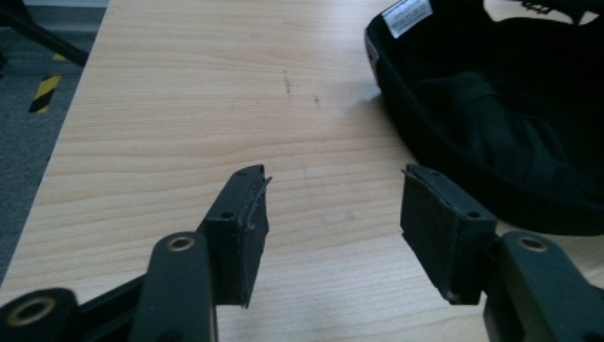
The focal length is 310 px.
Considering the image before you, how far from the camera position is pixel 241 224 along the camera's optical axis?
7.3 centimetres

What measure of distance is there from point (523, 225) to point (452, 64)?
0.150 meters

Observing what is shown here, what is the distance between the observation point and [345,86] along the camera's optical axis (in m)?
0.252

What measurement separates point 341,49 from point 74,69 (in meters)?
1.147

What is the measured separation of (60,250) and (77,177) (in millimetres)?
43

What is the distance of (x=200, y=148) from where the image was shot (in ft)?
0.633

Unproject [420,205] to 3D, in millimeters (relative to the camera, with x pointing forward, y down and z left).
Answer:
(88, 10, -35)

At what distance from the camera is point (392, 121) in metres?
0.232

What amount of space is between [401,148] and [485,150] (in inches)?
2.06

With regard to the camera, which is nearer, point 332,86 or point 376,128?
point 376,128

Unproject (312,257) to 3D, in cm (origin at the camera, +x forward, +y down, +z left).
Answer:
(16.0, 4.5, -0.6)

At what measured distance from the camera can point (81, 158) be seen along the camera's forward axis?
17.7cm

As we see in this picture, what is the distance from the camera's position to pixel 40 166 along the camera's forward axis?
32.05 inches

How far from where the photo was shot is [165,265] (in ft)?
0.198

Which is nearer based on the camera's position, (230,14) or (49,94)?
(230,14)

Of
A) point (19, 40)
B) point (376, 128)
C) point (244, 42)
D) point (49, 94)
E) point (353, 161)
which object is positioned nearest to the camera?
point (353, 161)

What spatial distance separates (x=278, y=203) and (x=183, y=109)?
0.322 ft

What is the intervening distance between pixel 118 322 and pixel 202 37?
25.8 centimetres

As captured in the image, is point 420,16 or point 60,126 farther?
point 60,126

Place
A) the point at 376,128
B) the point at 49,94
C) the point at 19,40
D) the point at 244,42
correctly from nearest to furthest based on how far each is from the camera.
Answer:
the point at 376,128 → the point at 244,42 → the point at 49,94 → the point at 19,40

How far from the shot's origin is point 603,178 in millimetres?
220

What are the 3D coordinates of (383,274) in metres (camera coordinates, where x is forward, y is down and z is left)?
(0.159, 0.054, -0.043)

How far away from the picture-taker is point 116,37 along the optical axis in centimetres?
25.1
